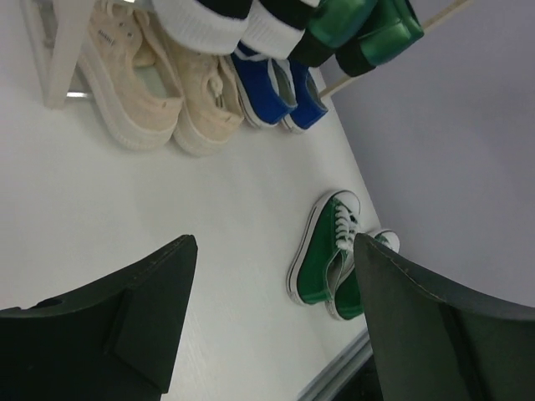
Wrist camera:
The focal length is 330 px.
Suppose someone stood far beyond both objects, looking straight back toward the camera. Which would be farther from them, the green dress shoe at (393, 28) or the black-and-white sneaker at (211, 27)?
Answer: the black-and-white sneaker
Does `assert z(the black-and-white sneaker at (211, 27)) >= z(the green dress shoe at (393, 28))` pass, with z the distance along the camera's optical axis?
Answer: no
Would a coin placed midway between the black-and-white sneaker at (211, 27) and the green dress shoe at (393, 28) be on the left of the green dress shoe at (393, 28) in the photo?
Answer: yes
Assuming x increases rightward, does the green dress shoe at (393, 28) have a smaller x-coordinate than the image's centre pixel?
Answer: no
